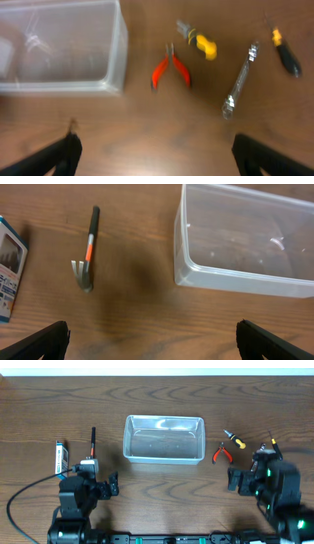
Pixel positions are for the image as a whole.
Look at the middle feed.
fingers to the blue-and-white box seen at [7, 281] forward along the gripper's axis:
13cm.
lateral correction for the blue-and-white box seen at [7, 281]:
Left.
